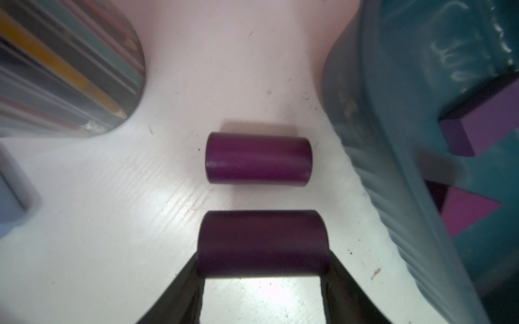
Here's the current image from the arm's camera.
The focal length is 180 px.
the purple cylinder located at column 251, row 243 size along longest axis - 6.0cm
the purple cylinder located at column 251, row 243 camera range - 8.2cm
